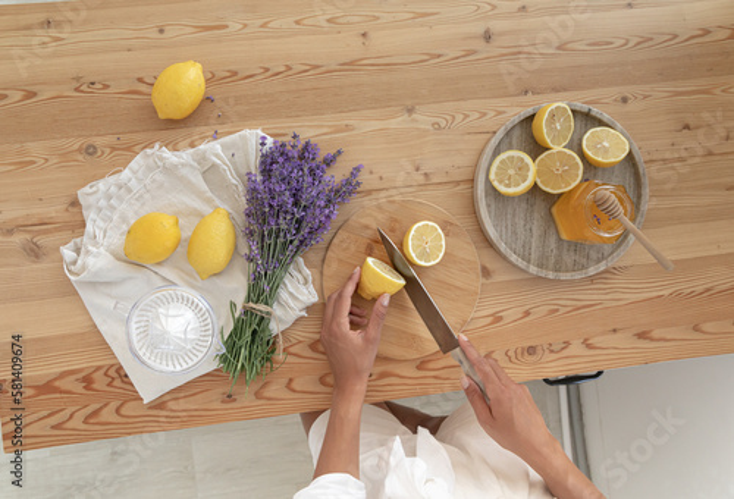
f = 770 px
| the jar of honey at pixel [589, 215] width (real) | 8.5 centimeters |
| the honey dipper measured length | 14.3 centimeters |
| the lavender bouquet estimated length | 34.4 centimeters |
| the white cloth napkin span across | 34.6 centimeters |
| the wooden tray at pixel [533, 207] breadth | 25.0 centimeters |
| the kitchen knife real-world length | 27.6 centimeters |
